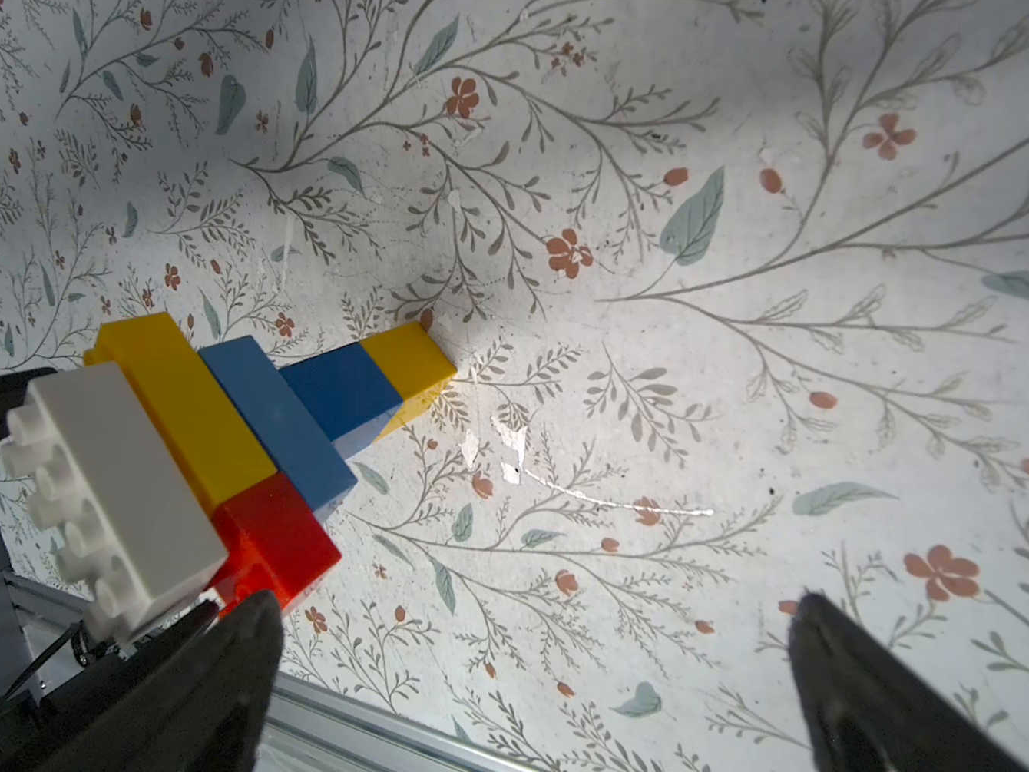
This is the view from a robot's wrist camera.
(1) How long does the blue brick @ x=289, y=433 measure from end to end, in cm? Digits only.
Solution: 6.1
(2) Measure the yellow lego brick @ x=217, y=452 to the blue brick @ x=289, y=433, straight line. In cm, please. Digits only.
Solution: 2.2
